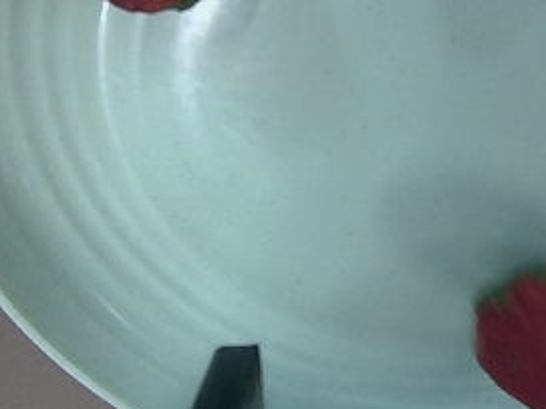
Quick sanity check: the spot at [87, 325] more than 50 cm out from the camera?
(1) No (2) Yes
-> (1)
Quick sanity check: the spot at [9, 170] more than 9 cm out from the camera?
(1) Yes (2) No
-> (1)
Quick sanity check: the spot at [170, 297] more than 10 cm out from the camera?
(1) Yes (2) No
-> (1)
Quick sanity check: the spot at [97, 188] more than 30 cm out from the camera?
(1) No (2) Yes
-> (1)
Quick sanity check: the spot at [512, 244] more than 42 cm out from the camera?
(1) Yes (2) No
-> (2)
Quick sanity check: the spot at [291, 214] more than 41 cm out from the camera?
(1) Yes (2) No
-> (2)
